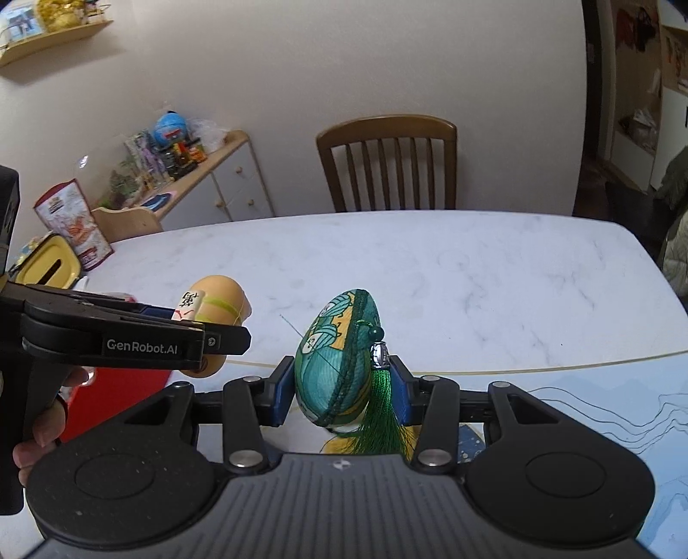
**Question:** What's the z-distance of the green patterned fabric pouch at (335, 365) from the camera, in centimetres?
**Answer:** 11.3 centimetres

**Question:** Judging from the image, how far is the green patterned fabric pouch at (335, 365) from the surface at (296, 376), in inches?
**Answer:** 0.7 inches

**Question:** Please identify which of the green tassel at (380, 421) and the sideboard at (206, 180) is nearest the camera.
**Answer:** The green tassel

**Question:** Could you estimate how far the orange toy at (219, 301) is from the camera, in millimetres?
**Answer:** 202 millimetres

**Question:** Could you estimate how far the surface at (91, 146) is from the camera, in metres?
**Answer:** 0.719 metres

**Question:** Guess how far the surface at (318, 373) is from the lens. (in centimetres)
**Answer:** 11.4 centimetres

